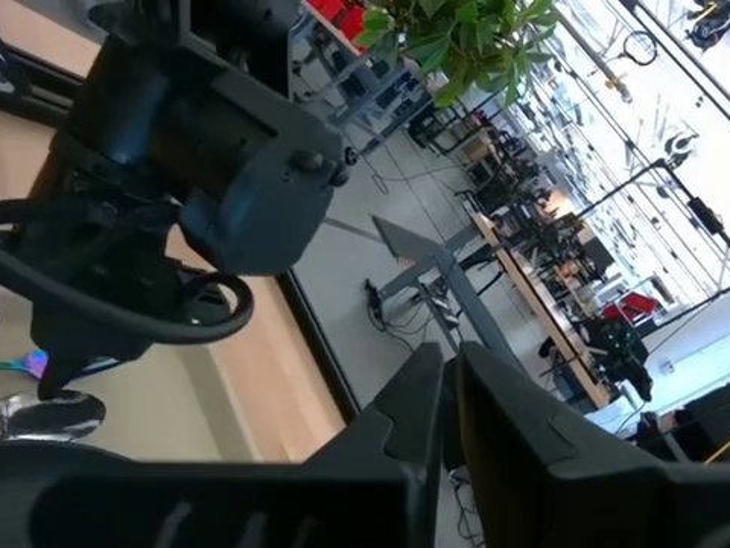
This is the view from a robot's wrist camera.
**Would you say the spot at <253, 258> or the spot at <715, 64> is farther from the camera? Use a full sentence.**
In this photo, of the spot at <253, 258> and the spot at <715, 64>, the more distant one is the spot at <715, 64>.

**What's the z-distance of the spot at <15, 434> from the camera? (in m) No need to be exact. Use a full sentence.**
The camera's distance to the spot at <15, 434> comes out to 0.30 meters.

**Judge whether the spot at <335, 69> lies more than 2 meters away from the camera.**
Yes

